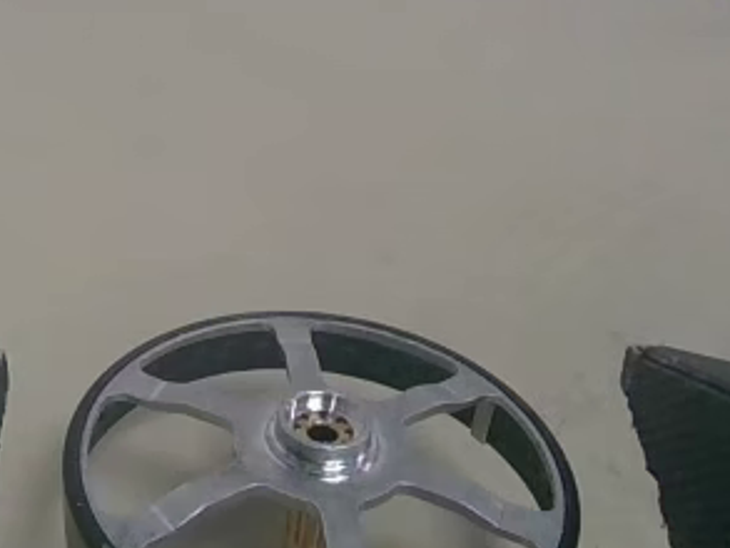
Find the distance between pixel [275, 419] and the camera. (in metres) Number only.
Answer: 0.16
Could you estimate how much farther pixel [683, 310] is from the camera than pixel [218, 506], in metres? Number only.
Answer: 0.12
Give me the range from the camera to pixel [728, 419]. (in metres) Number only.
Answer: 0.09
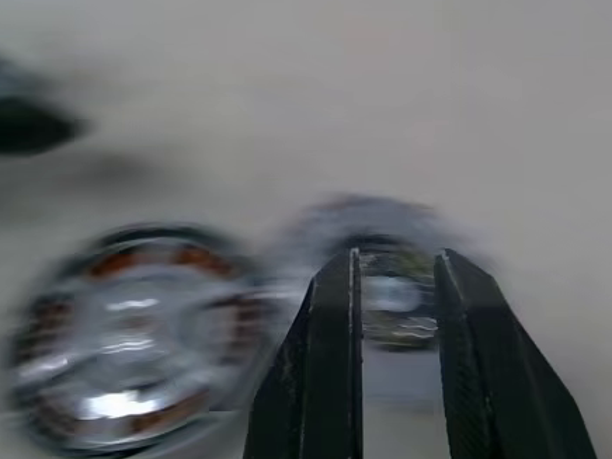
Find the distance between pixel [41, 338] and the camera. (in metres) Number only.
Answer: 0.19
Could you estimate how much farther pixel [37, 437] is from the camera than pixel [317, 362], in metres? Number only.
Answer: 0.11
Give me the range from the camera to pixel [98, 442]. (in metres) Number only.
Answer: 0.17
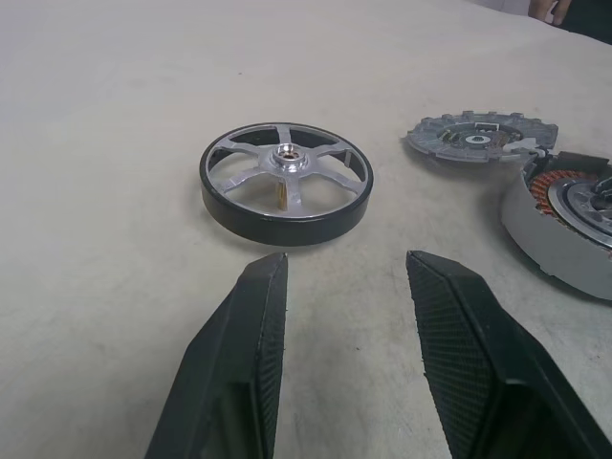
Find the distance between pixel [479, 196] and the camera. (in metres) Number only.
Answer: 0.22
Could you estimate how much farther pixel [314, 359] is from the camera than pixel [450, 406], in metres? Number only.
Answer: 0.06
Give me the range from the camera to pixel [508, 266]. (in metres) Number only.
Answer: 0.18
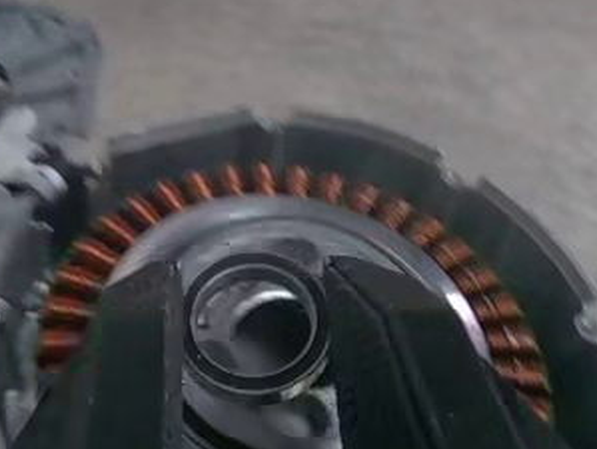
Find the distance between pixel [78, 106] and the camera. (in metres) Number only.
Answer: 0.14
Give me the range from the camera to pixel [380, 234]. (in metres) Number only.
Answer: 0.12
